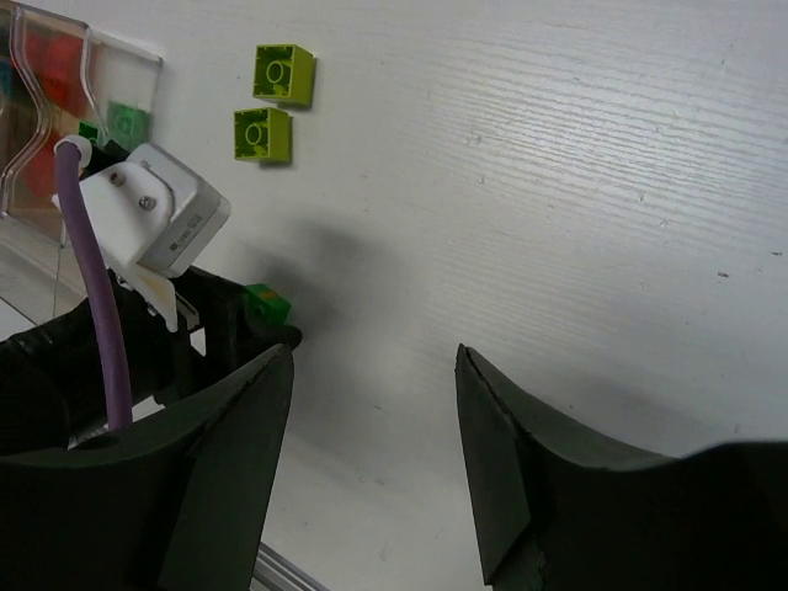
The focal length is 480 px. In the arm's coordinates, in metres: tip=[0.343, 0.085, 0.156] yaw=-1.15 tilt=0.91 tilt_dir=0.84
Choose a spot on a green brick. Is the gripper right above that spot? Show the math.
Green brick: pixel (127, 122)
Going straight down, the gripper lands at: (499, 313)
Offset right in the image ≈ -0.306 m
Offset up in the image ≈ 0.140 m
Image right, in the arm's axes = (cos(yaw), sin(yaw)) = (cos(-1.15), sin(-1.15)) = (0.408, -0.913)
Image up, in the arm's axes = (-sin(yaw), cos(yaw)) = (0.913, 0.408)
Move = offset right * image right + offset up * image up = -0.306 * (0.408, -0.913) + 0.140 * (0.913, 0.408) = (0.003, 0.336) m
New position = tip + move = (0.343, 0.085) + (0.003, 0.336) = (0.346, 0.421) m
Length of the move = sqrt(0.003^2 + 0.336^2) = 0.336 m
Lined up (within 0.02 m)? 0.336 >= 0.02, so no
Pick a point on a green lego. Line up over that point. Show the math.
Green lego: pixel (283, 67)
Going straight down, the gripper lands at: (499, 313)
Offset right in the image ≈ -0.132 m
Offset up in the image ≈ 0.149 m
Image right, in the arm's axes = (cos(yaw), sin(yaw)) = (cos(-1.15), sin(-1.15)) = (0.408, -0.913)
Image up, in the arm's axes = (-sin(yaw), cos(yaw)) = (0.913, 0.408)
Move = offset right * image right + offset up * image up = -0.132 * (0.408, -0.913) + 0.149 * (0.913, 0.408) = (0.082, 0.181) m
New position = tip + move = (0.343, 0.085) + (0.082, 0.181) = (0.425, 0.266) m
Length of the move = sqrt(0.082^2 + 0.181^2) = 0.199 m
Lined up to begin with (within 0.02 m)? 0.199 >= 0.02, so no
